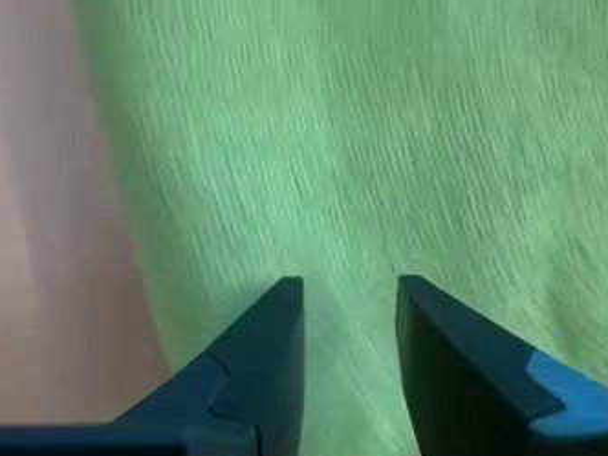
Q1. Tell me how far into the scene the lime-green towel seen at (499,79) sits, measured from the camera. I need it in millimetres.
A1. 134

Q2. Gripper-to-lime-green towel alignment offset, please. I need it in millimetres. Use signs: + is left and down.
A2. [-35, -34]

